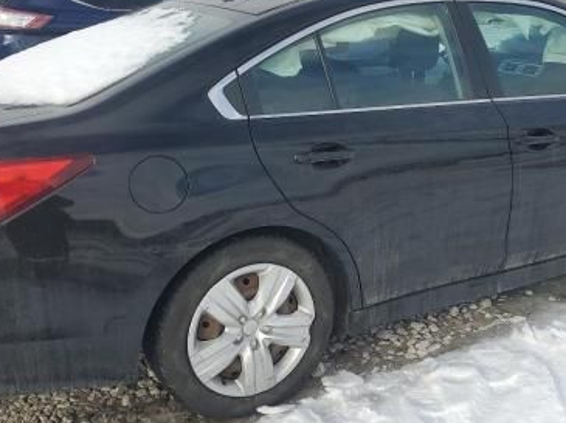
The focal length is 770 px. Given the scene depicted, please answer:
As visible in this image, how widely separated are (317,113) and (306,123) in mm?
72

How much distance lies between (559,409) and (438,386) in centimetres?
48

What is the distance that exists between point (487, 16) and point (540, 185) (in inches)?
31.1

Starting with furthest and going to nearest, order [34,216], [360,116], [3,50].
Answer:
[3,50] > [360,116] > [34,216]

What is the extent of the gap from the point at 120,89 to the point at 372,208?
1037 mm

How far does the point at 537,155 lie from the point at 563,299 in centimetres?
92

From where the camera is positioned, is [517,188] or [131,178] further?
[517,188]

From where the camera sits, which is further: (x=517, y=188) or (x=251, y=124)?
(x=517, y=188)

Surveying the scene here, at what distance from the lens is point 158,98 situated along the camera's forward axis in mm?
2678

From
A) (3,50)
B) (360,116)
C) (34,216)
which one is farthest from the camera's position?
(3,50)

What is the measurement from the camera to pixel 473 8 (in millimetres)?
3293

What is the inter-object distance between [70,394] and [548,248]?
7.12ft

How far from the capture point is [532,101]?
333cm

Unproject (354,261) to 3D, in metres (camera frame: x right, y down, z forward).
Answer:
(0.28, 0.19, 3.01)

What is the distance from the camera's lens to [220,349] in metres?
2.86

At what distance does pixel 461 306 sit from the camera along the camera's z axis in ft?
12.6

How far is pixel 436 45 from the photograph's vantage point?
323 cm

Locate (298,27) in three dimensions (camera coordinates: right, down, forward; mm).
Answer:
(60, -715, 2951)

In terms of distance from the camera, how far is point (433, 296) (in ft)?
10.7

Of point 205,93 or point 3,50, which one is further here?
point 3,50

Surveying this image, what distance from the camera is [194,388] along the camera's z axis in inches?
113

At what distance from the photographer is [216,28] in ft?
9.82

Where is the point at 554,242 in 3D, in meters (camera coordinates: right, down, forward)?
(1.26, 0.15, 3.49)
